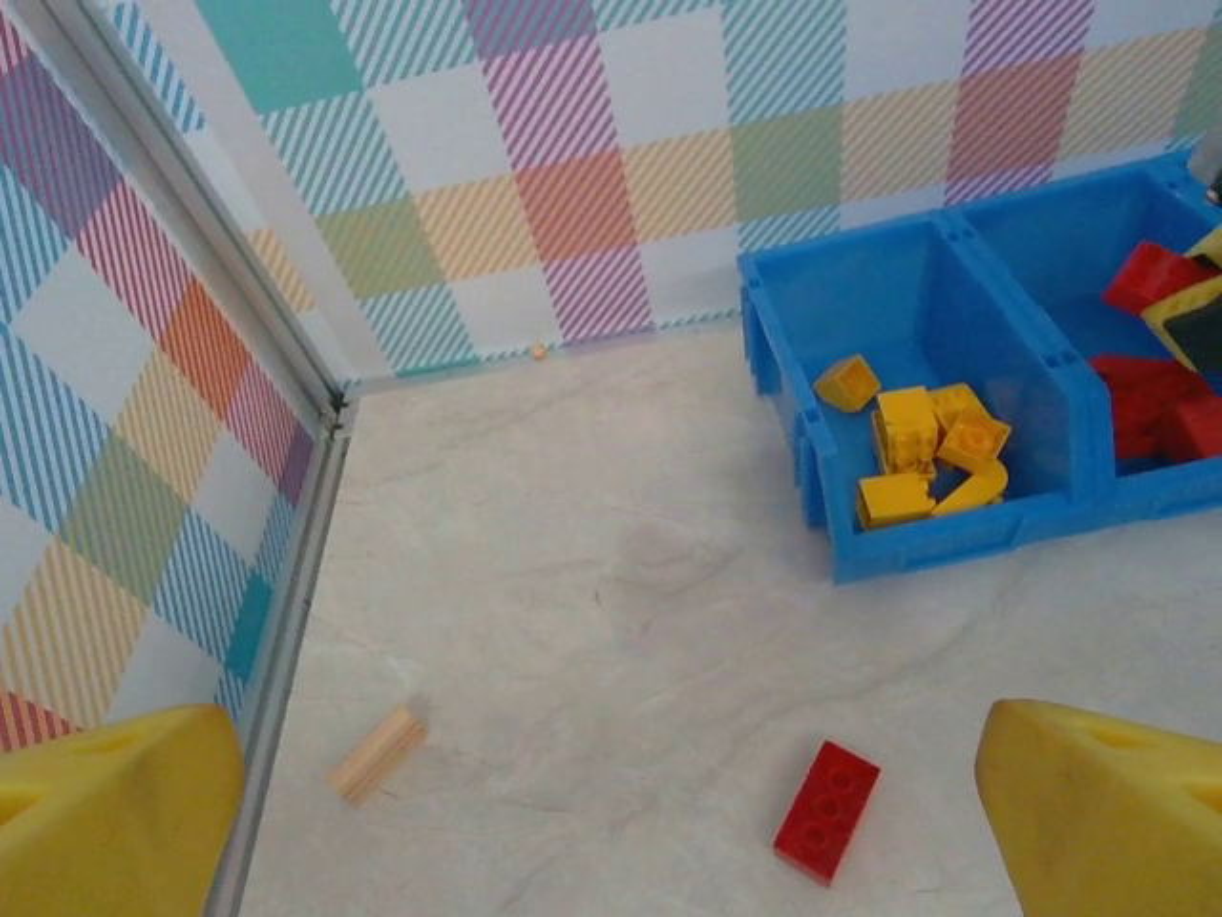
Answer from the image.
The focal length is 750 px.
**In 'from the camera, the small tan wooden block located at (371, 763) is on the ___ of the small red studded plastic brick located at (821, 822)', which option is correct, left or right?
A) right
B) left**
B

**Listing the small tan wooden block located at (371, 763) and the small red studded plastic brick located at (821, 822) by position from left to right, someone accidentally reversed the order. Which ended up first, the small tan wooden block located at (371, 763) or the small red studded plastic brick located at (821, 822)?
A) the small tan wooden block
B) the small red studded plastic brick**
B

